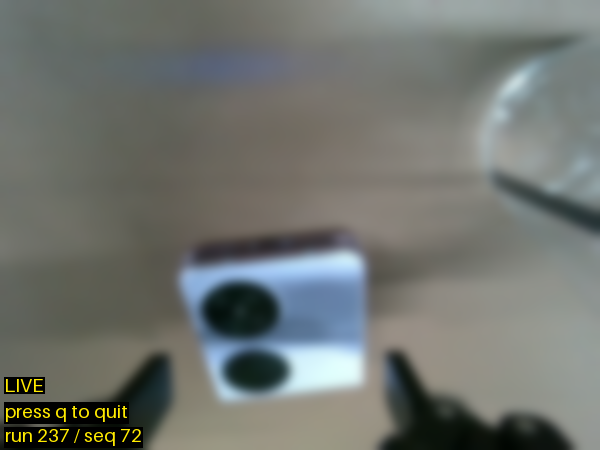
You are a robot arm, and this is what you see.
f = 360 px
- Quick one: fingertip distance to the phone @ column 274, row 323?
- 0.021 m
